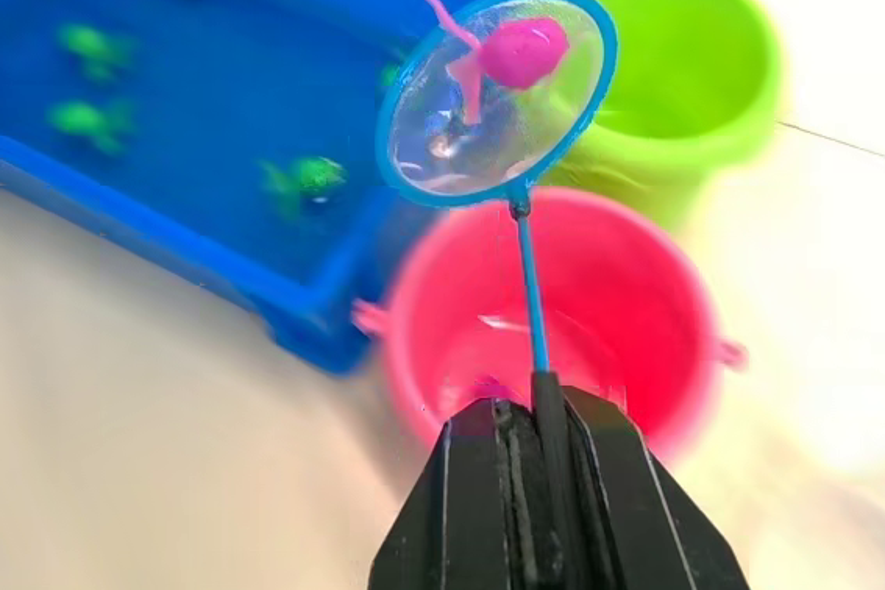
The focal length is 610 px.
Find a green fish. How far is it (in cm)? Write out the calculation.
Location: (74, 117)
Edge pixels: (56, 128), (131, 128)
Size in pixels = 131 - 56 = 75 px
Actual size ~ 3.8 cm
Distance from the camera = focal length * actual size / size in pixels = 610 * 3.8 / 75 = 30.9 cm
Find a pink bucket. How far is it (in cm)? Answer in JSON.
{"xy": [632, 330], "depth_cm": 26.7}
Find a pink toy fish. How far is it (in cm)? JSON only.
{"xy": [522, 52], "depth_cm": 16.8}
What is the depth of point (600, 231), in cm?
24.3
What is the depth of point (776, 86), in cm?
26.8
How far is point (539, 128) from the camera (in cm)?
16.7
